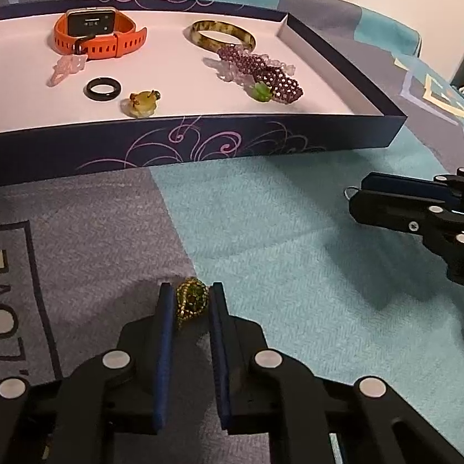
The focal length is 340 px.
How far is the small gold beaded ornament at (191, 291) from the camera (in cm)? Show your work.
Real size ≈ 1.6 cm
Edge pixels: (190, 277), (193, 317)
Size in pixels = √((193 − 190)² + (317 − 277)²) = 40 px
Depth = focal length × real size ÷ size in pixels = 340 × 1.6 ÷ 40 = 13.6 cm
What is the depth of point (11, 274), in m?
0.121
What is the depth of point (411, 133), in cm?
26.3
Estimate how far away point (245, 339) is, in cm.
9.0
